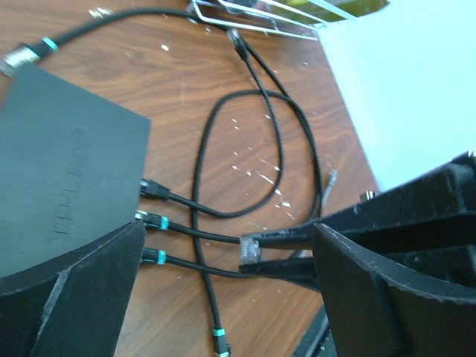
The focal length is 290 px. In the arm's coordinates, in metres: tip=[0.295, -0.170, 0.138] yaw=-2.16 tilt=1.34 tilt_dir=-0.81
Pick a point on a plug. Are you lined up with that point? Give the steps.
Plug: at (251, 249)
Spot straight below the gripper: (121, 257)
Offset right in the picture: about 0.025 m
Offset up in the picture: about -0.007 m, ignoring height (the point only appears above the landing spot because of the viewpoint)
Picture right, in the arm's axes = (cos(yaw), sin(yaw)) = (cos(-2.16), sin(-2.16)) = (-0.556, -0.831)
Picture up, in the arm's axes = (-sin(yaw), cos(yaw)) = (0.831, -0.556)
Move = offset right * picture right + offset up * picture up = 0.025 * (-0.556, -0.831) + (-0.007) * (0.831, -0.556) = (-0.020, -0.017) m
Target = tip + move = (0.295, -0.170) + (-0.020, -0.017) = (0.275, -0.187) m
Distance to move = sqrt((-0.020)^2 + (-0.017)^2) = 0.026 m
Lined up (within 0.02 m)? 0.026 >= 0.02, so no
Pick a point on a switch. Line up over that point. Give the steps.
Switch: at (59, 156)
Spot straight below the gripper: (121, 257)
Offset right in the picture: about -0.064 m
Offset up in the picture: about 0.057 m
Picture right, in the arm's axes = (cos(yaw), sin(yaw)) = (cos(-2.16), sin(-2.16)) = (-0.556, -0.831)
Picture up, in the arm's axes = (-sin(yaw), cos(yaw)) = (0.831, -0.556)
Move = offset right * picture right + offset up * picture up = -0.064 * (-0.556, -0.831) + 0.057 * (0.831, -0.556) = (0.083, 0.021) m
Target = tip + move = (0.295, -0.170) + (0.083, 0.021) = (0.378, -0.149) m
Distance to move = sqrt(0.083^2 + 0.021^2) = 0.086 m
Lined up before moving (within 0.02 m)? 0.086 >= 0.02, so no
